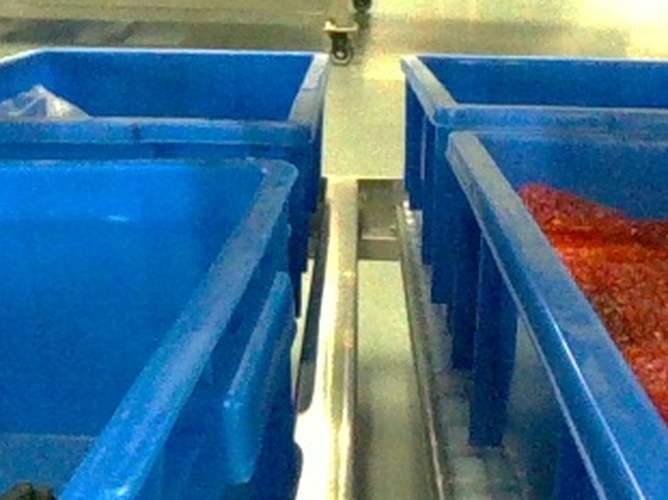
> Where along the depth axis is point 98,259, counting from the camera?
44.5 cm
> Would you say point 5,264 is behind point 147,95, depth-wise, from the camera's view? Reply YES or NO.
NO
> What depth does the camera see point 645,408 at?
21.9 cm
